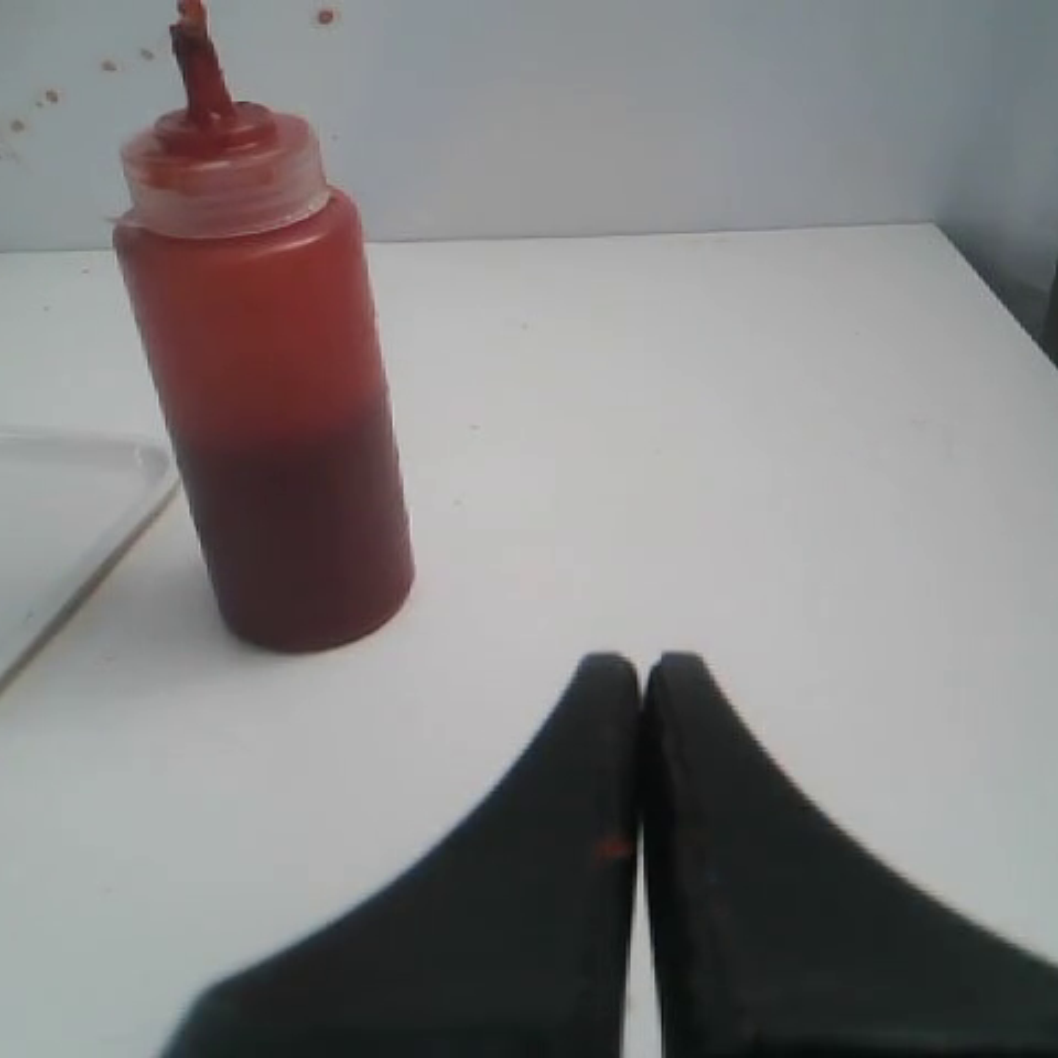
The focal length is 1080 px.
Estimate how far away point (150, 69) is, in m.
0.617
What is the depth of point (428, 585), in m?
0.405
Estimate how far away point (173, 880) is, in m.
0.300
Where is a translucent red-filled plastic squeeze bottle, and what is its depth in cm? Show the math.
Pixel: (241, 254)
Endpoints: (148, 354), (368, 291)
Size in the image = √((368 - 148)² + (354 - 291)²) = 229 px
Actual size ≈ 6.6 cm
Depth = focal length · actual size / size in the image = 1080 · 6.6 / 229 = 31.1 cm
